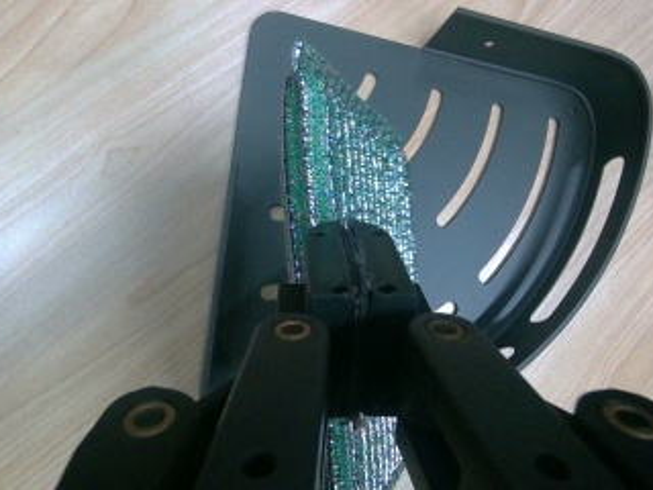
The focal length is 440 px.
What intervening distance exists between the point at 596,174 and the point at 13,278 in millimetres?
318

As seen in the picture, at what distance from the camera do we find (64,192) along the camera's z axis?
0.656ft

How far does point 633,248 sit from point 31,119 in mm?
348

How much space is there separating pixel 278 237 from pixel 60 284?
0.341 feet

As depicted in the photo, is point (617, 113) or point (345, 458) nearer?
point (345, 458)

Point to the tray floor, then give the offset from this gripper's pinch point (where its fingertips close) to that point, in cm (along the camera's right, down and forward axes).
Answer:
(523, 154), offset (11.4, -6.2, 15.6)

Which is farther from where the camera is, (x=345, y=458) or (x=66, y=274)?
(x=66, y=274)

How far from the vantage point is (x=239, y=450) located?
5.0 cm

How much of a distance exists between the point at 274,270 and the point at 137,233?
0.224 feet

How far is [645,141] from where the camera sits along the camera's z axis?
0.248 meters

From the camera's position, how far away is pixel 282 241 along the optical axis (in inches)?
8.85

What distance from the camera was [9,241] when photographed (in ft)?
0.628

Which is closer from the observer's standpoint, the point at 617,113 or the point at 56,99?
the point at 56,99

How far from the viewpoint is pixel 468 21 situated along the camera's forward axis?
0.239 metres

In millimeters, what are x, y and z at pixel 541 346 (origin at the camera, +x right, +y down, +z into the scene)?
(102, 48, 215)

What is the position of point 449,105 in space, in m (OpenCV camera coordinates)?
(0.071, -0.081, 0.261)

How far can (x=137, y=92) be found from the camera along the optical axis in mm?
214

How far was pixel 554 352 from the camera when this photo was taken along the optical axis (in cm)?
26.3
